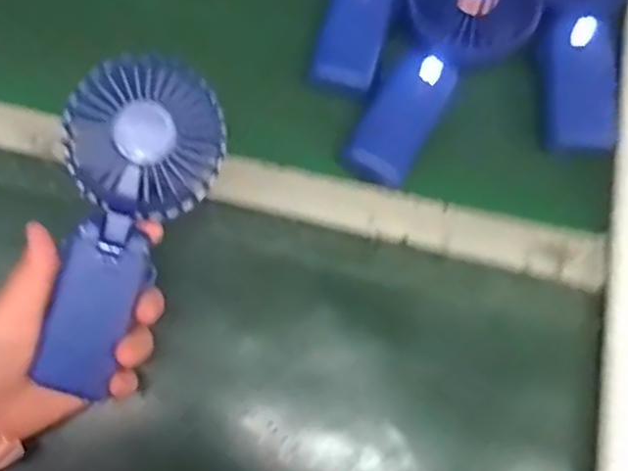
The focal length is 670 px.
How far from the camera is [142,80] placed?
322 mm

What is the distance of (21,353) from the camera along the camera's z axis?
0.327 metres

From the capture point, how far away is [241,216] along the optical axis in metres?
0.432

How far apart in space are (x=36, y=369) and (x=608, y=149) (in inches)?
15.65

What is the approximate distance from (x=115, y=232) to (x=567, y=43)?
34.4 centimetres

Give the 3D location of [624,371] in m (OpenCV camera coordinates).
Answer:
(0.182, 0.083, 0.444)

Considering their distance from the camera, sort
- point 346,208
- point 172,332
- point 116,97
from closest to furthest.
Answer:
1. point 116,97
2. point 172,332
3. point 346,208

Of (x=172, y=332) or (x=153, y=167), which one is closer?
(x=153, y=167)

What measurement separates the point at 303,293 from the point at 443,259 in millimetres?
96

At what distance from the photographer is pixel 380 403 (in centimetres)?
42.1

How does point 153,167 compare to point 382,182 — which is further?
point 382,182

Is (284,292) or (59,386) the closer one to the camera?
(59,386)

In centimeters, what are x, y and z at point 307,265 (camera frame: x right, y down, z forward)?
(-0.7, 2.0, 43.5)

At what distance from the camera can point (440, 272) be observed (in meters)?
0.453

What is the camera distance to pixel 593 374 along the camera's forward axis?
453 millimetres

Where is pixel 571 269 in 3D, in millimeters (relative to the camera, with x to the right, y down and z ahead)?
(164, 23, 478)

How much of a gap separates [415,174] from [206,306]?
0.166 meters

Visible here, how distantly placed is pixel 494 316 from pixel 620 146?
146 mm

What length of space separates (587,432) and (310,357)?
0.173 meters

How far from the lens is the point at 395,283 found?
0.444 m

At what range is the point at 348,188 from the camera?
45.9 centimetres

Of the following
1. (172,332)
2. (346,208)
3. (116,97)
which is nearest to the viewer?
(116,97)

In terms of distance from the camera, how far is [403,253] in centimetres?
45.3
